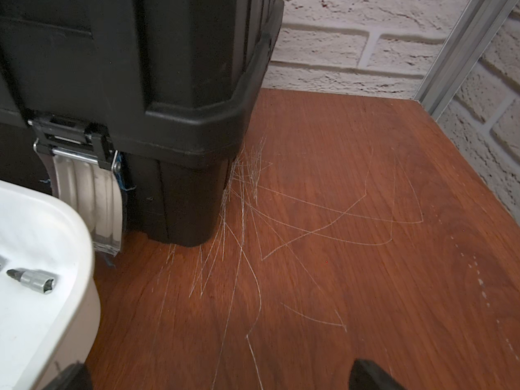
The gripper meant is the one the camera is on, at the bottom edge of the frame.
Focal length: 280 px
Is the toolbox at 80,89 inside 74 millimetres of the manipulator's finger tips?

No.

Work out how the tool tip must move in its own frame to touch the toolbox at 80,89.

64 millimetres to the left, 82 millimetres up and 71 millimetres forward.

